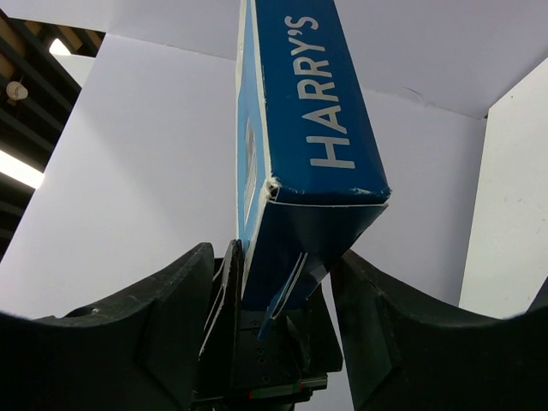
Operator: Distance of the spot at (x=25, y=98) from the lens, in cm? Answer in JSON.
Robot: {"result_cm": 198.3}
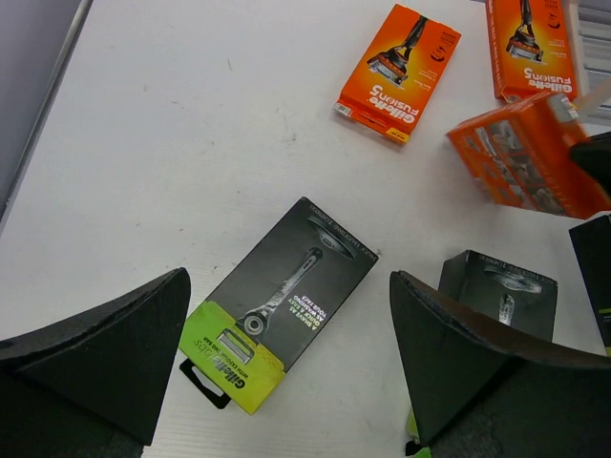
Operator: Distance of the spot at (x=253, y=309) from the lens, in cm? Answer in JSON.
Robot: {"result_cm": 33.4}
